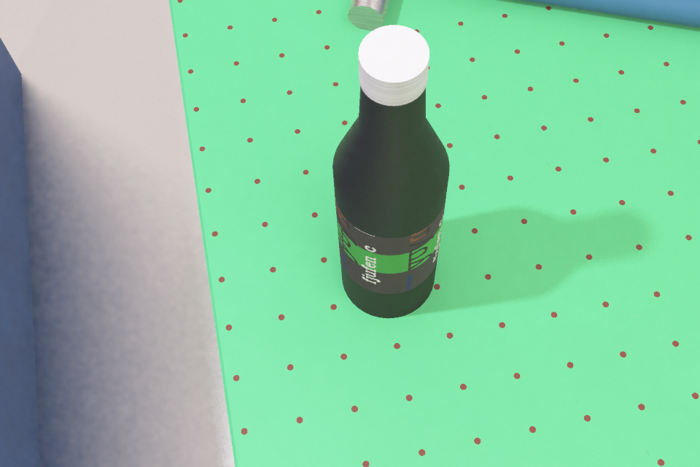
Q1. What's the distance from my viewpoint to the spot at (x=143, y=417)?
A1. Approx. 46.9 inches.

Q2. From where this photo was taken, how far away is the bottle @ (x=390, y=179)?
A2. Approx. 17.3 inches.

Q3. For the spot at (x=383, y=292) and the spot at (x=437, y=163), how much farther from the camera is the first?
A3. Approx. 3.6 inches.

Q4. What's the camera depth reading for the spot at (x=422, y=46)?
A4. Approx. 15.3 inches.

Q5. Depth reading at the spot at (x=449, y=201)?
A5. Approx. 24.3 inches.

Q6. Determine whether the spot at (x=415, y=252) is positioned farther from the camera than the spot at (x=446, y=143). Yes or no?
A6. No.

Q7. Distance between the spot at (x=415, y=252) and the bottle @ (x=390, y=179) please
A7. Approx. 2.8 inches.

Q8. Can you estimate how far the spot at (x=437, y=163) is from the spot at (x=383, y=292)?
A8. Approx. 4.6 inches.

